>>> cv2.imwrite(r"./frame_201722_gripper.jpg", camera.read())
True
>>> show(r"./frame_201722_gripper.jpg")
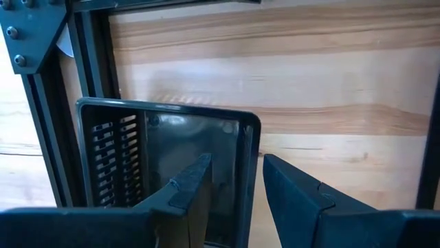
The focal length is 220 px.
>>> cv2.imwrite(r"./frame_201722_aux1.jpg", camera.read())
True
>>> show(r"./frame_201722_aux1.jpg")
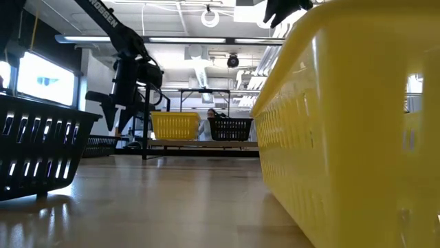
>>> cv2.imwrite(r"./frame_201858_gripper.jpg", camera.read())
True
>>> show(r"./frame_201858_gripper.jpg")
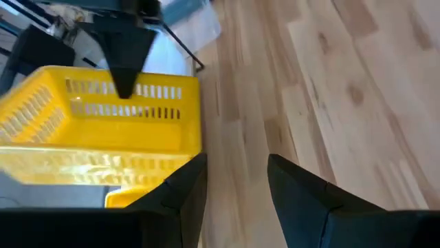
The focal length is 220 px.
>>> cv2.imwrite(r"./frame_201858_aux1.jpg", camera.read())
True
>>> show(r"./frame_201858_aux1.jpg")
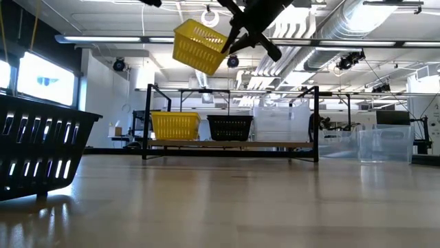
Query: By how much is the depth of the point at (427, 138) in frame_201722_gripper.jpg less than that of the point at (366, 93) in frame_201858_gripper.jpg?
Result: 19 centimeters.
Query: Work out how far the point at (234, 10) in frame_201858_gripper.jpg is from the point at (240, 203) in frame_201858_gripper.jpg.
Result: 45 centimeters.
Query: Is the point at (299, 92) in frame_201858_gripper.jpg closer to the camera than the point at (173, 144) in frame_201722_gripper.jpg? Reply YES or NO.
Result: NO.
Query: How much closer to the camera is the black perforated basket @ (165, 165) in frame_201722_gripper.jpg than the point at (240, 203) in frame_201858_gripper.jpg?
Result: 19 centimeters.
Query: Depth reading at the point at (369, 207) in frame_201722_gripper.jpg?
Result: 6 centimeters.
